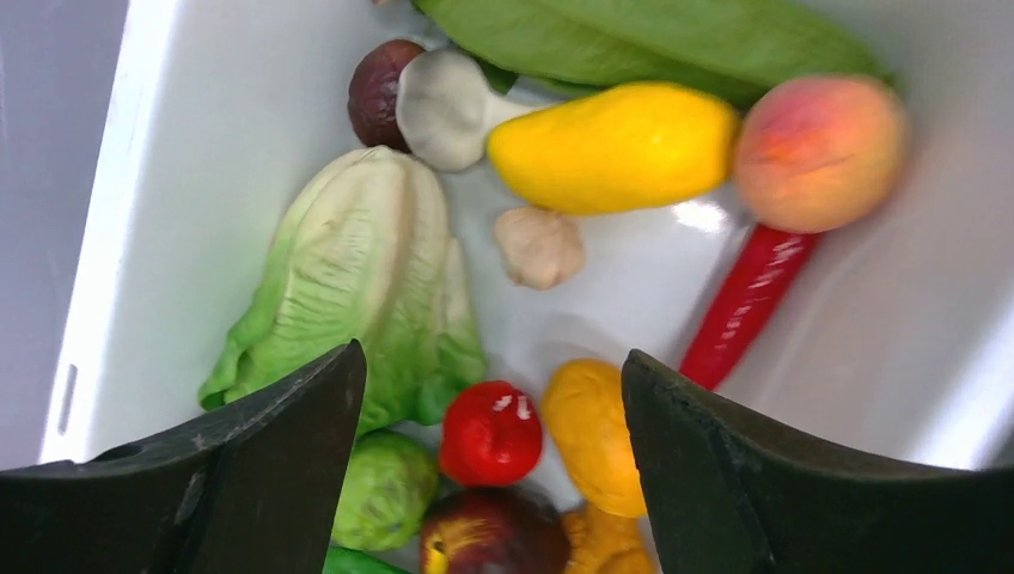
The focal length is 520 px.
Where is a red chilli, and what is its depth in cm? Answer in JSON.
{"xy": [747, 298], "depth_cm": 26.2}
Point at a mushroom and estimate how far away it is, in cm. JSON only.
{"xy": [443, 108], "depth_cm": 26.8}
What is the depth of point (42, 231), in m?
0.299
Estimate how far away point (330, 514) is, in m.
0.123
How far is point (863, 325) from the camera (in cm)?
19.4
